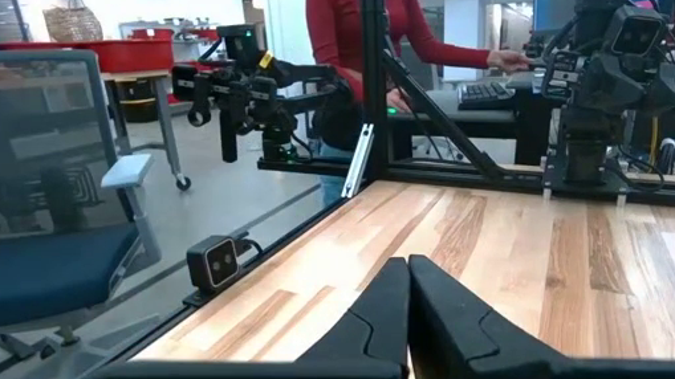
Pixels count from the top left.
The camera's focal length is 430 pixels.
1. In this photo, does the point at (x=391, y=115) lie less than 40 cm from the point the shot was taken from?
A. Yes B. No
B. No
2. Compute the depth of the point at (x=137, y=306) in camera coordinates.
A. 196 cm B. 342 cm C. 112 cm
A. 196 cm
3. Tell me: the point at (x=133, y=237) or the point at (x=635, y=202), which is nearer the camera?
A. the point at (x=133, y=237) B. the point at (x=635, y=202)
B. the point at (x=635, y=202)
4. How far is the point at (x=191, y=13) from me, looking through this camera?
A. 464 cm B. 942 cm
A. 464 cm
